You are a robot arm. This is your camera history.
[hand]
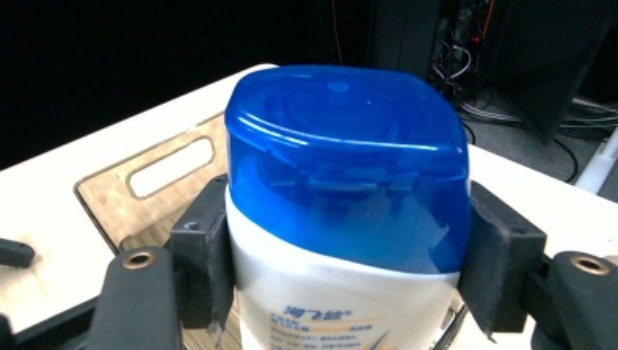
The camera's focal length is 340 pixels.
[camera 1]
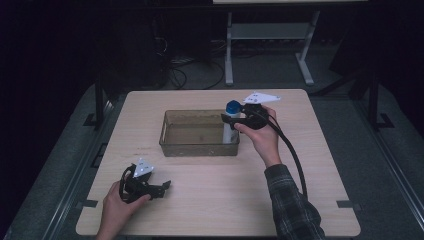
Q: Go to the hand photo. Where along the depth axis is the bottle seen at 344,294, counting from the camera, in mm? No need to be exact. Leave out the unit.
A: 70
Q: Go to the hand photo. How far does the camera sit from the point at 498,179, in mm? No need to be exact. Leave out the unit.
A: 347
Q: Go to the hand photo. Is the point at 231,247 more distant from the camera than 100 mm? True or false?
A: False
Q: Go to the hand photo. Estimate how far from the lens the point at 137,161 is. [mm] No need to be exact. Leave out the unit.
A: 288
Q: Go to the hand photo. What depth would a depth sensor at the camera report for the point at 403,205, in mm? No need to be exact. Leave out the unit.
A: 64
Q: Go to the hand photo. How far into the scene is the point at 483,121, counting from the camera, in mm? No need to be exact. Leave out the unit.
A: 1586
